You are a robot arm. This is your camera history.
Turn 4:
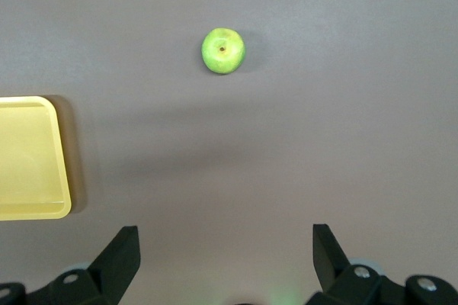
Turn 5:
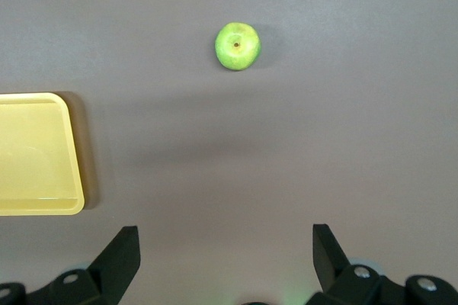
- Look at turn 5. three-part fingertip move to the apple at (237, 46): right 0 centimetres, up 15 centimetres, forward 35 centimetres
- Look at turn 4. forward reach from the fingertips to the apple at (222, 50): 37 centimetres
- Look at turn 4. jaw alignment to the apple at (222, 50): left 3 centimetres, up 14 centimetres
